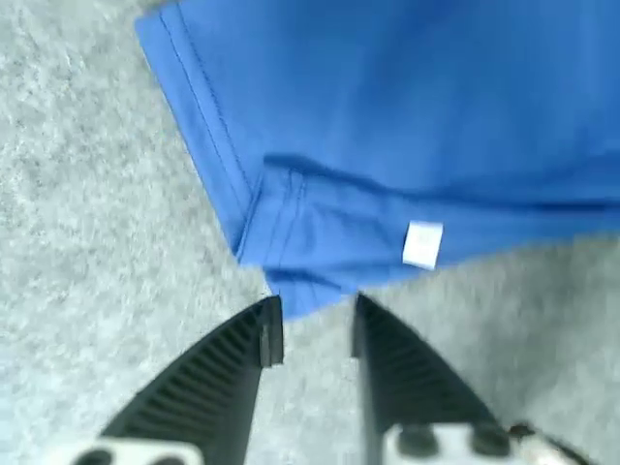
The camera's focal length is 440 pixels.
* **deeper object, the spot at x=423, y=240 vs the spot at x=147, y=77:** The spot at x=423, y=240
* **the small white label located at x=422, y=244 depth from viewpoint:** 7.7 inches
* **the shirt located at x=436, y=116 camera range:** 6.9 inches
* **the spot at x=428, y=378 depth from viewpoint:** 3.7 inches
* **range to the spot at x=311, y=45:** 6.2 inches
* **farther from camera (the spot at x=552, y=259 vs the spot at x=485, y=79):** The spot at x=552, y=259
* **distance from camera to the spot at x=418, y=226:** 7.5 inches
